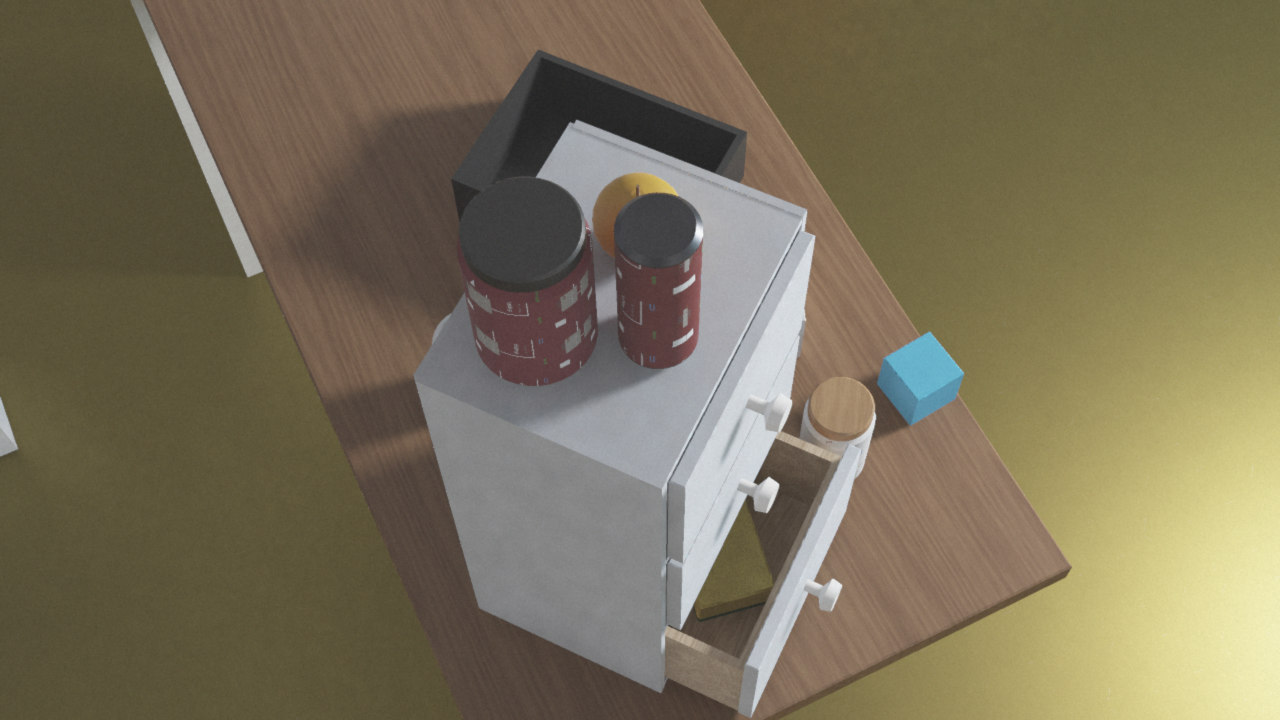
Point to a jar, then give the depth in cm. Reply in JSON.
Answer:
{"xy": [529, 280], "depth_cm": 95.0}

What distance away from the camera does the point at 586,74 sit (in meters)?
1.633

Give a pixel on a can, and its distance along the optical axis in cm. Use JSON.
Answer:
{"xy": [658, 279], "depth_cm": 96.5}

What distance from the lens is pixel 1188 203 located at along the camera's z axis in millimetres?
2728

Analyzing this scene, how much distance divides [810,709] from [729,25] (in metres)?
1.250

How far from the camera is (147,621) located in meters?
2.396

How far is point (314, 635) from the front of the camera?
7.820 feet

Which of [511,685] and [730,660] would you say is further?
[511,685]

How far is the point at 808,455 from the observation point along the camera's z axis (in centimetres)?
139.4

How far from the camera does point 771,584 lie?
140.5 centimetres

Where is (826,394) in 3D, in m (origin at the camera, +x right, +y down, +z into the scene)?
(0.162, 0.030, 1.420)

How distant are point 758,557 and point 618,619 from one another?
17.8 cm

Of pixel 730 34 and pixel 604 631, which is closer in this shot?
pixel 604 631

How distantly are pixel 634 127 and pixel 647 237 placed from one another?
0.730 m

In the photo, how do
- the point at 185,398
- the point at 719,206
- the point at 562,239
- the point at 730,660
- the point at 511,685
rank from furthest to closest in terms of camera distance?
the point at 185,398
the point at 511,685
the point at 730,660
the point at 719,206
the point at 562,239

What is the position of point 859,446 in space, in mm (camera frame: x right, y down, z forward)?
(192, 76, 1427)

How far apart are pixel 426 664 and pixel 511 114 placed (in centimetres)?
101.7

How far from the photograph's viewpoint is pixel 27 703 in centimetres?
233.9

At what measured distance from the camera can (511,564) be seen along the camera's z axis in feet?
4.257
